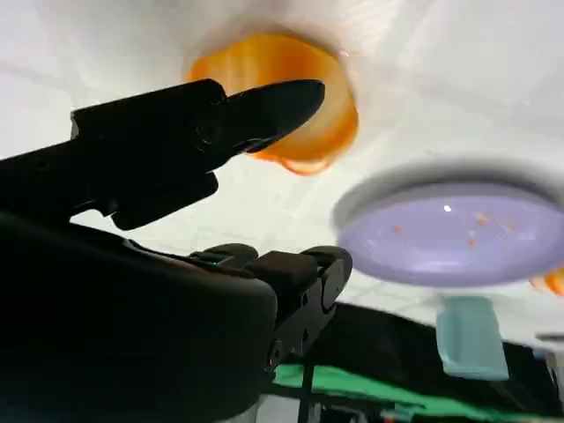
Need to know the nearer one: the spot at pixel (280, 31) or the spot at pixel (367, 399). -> the spot at pixel (280, 31)
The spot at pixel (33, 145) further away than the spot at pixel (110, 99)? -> yes
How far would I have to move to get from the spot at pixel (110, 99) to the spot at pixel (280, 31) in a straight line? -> 12.7 cm
